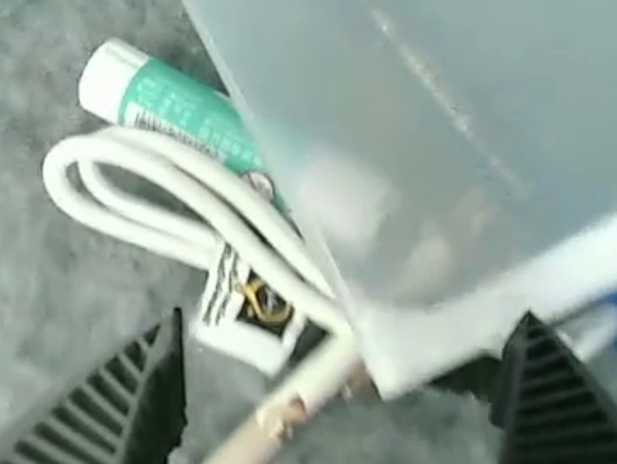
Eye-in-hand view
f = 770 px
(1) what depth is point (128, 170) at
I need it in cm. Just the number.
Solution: 20.5
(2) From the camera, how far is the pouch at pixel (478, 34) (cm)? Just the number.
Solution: 19.3
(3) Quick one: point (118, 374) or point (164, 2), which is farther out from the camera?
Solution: point (164, 2)
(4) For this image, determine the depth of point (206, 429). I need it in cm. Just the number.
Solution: 20.1
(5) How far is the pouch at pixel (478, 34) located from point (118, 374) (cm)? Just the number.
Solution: 12.9
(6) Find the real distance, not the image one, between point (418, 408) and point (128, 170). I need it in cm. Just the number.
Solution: 9.8
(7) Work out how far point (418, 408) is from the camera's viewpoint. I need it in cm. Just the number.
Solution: 19.4
